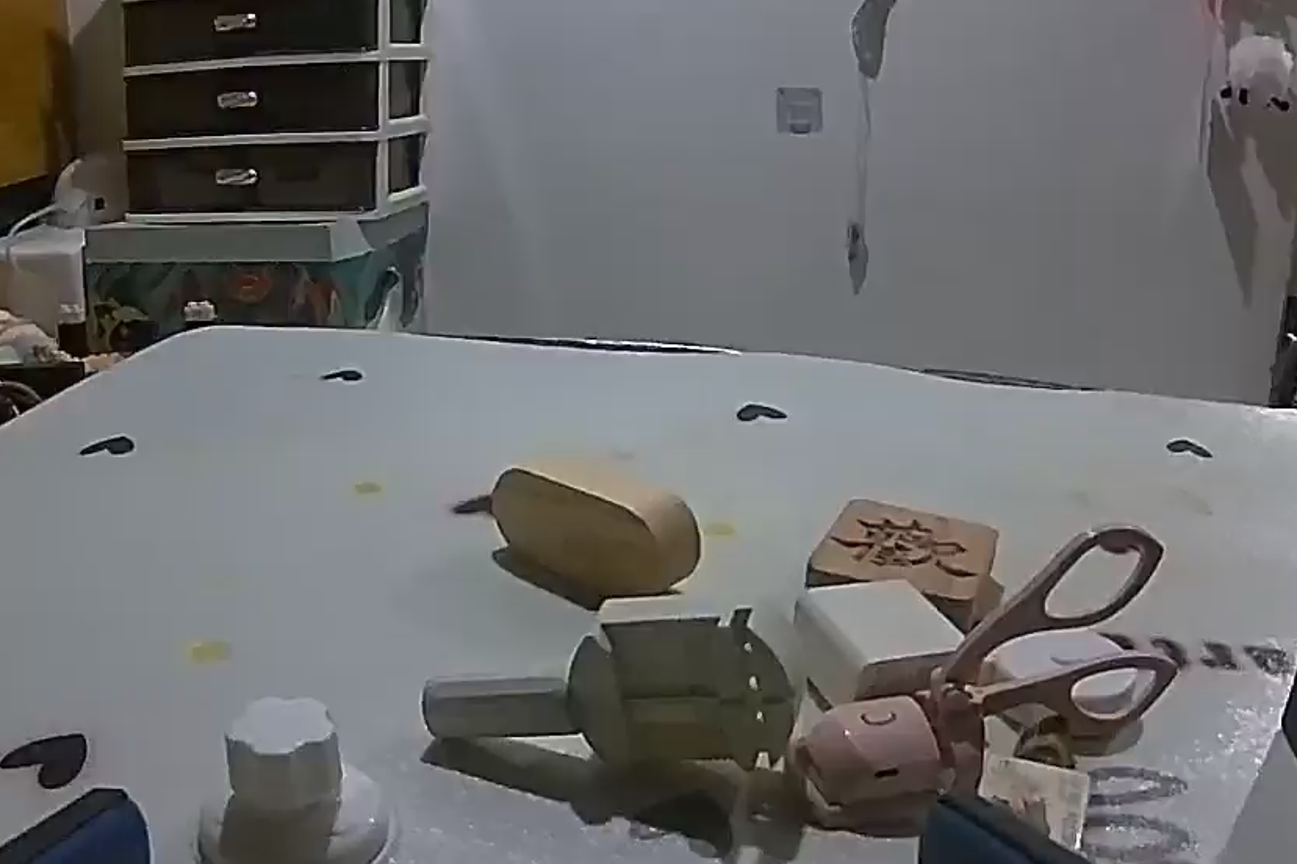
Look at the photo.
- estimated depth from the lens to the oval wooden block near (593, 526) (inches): 16.9
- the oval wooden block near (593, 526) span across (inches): 1.9
